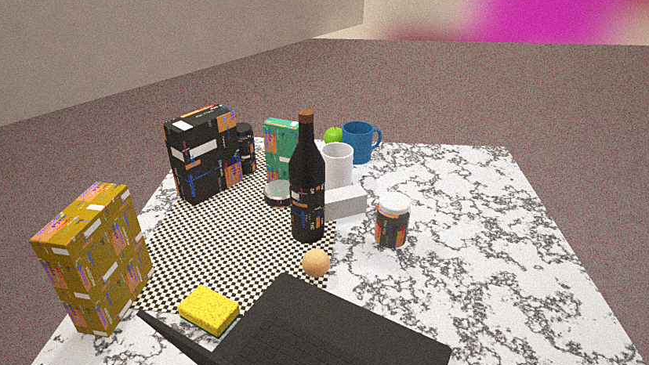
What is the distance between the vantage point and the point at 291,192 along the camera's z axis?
32.63 inches

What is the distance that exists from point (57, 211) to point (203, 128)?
66.45 inches

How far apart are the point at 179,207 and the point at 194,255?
0.19 metres

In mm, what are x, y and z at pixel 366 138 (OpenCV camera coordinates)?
(118, -125, 1125)

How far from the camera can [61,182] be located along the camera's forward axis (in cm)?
235.0

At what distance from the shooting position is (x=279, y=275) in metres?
0.80

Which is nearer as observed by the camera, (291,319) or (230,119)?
(291,319)

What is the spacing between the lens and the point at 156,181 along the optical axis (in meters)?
2.37

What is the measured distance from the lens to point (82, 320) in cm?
67.0

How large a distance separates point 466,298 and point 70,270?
685 millimetres

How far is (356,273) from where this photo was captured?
82.1 centimetres

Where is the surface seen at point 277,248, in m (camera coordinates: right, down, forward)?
(-0.103, 0.145, 0.875)

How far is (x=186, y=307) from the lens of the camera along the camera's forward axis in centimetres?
70.7

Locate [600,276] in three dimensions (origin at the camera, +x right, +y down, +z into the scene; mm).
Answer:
(1227, 416, 1798)

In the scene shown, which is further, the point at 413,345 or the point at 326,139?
the point at 326,139

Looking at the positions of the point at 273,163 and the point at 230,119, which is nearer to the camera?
the point at 230,119

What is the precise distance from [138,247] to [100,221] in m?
0.13

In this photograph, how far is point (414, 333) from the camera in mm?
691

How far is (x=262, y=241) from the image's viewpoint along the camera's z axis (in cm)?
89.3

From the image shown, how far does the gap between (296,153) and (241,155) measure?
0.33m

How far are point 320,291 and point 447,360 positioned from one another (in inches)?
9.75

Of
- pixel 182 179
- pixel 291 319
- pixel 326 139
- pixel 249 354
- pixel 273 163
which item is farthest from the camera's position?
pixel 326 139

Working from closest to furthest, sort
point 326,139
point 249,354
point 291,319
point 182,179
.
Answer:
1. point 249,354
2. point 291,319
3. point 182,179
4. point 326,139
